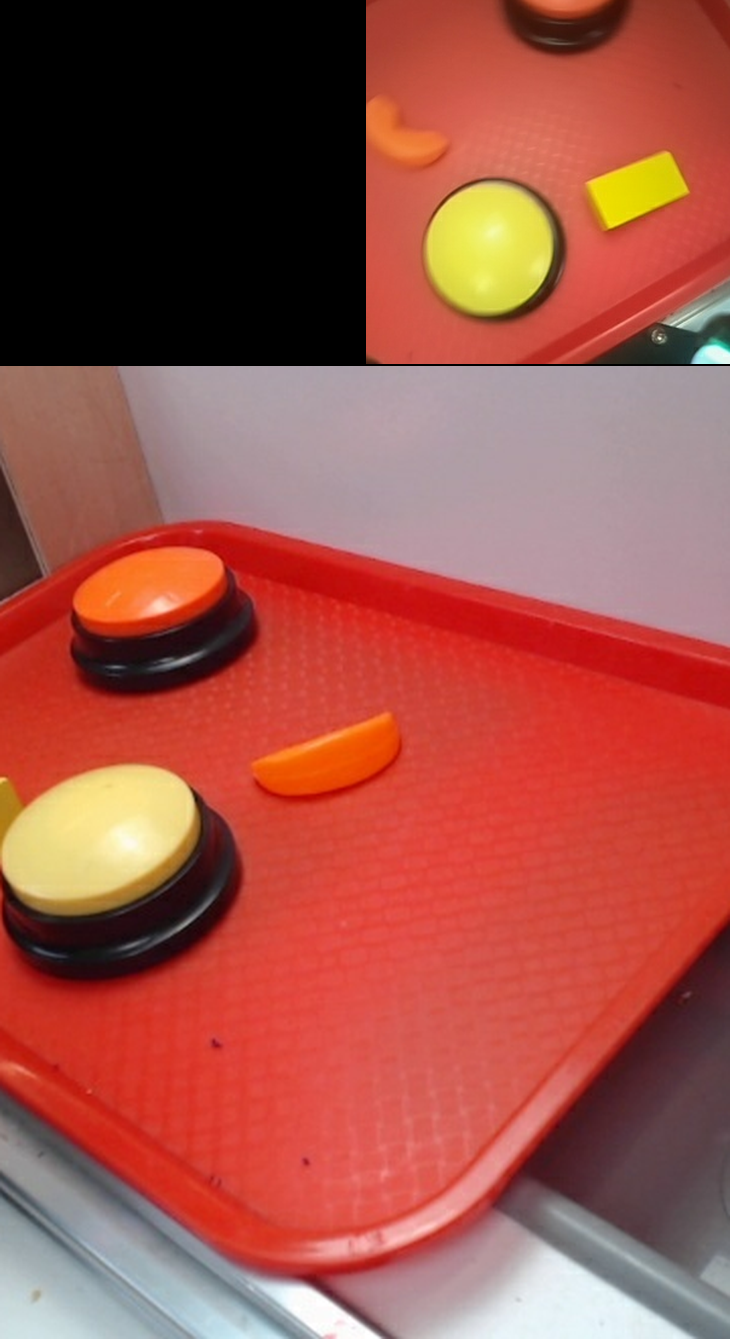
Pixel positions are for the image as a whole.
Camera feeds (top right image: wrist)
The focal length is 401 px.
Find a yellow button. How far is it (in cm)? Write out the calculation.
Position in the image: (492, 247)
Opposite edges: (424, 248), (562, 248)
Size in the image = 562 - 424 = 138 px
Physical size: about 8.0 cm
Depth = focal length * physical size / size in the image = 401 * 8.0 / 138 = 23.2 cm
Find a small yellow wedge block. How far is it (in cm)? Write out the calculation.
Position in the image: (637, 189)
Opposite edges: (626, 165), (646, 213)
Size in the image = sqrt((646 - 626)^2 + (213 - 165)^2) = 52 px
Physical size: about 3.2 cm
Depth = focal length * physical size / size in the image = 401 * 3.2 / 52 = 24.7 cm
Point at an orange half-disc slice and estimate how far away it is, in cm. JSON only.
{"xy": [399, 135], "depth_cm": 26.0}
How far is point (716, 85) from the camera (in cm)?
26.4
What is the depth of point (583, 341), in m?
0.239
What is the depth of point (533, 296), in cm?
23.1
